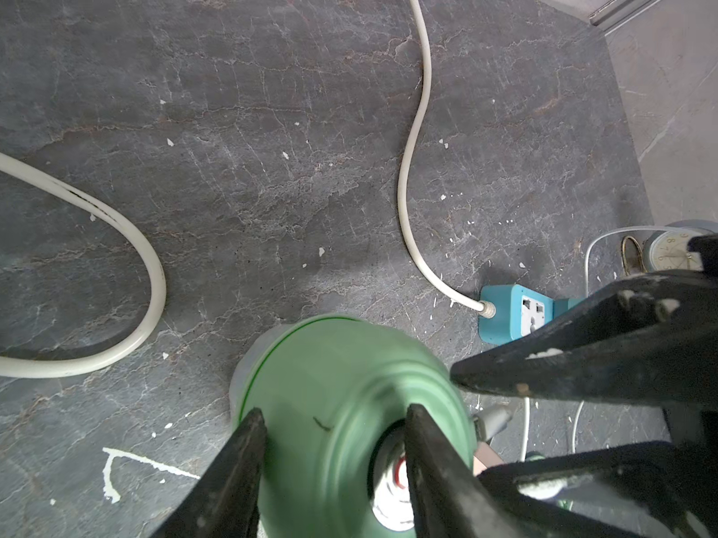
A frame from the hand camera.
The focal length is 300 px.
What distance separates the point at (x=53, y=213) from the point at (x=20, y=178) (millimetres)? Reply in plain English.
Roughly 20 mm.
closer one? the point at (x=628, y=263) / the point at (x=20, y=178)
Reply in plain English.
The point at (x=20, y=178) sits closer.
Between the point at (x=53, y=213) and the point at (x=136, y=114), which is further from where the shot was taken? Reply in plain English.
The point at (x=136, y=114) sits farther back.
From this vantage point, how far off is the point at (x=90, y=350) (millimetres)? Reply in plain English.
About 142 mm from the camera.
